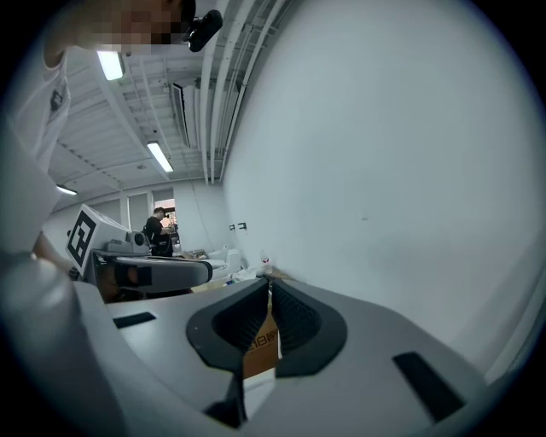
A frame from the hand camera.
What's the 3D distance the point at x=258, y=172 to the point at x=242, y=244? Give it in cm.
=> 154.9 centimetres
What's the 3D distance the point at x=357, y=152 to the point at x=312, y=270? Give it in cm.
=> 63.2 centimetres
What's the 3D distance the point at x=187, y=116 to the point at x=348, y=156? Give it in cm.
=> 200.0 centimetres
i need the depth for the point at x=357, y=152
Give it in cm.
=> 38.2 centimetres
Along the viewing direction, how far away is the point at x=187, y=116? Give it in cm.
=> 125.7 centimetres
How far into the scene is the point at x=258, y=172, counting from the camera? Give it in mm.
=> 1173 millimetres
